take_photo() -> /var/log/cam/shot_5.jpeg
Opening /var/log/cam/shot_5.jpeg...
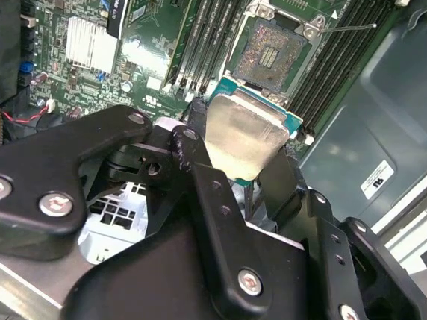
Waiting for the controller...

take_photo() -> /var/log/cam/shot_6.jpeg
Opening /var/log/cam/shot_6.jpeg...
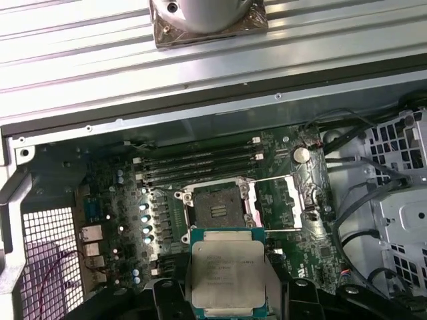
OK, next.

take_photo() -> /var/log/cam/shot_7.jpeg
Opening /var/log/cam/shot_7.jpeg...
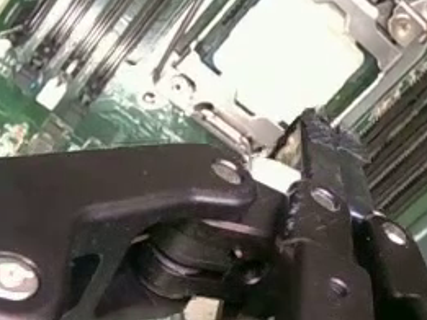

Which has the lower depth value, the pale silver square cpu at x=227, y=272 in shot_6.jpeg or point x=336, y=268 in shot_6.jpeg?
pale silver square cpu at x=227, y=272 in shot_6.jpeg
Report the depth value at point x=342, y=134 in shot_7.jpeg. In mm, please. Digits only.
162
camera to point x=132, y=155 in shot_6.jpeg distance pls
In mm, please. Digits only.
338
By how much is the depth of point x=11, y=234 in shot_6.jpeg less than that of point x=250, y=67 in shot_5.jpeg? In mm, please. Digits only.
82
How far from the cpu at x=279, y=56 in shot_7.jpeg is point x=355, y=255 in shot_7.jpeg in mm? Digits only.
123
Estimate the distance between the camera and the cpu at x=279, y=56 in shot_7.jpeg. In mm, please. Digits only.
231
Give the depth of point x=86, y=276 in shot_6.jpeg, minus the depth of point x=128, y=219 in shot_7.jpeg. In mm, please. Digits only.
206
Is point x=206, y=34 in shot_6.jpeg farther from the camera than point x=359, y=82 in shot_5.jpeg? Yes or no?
yes
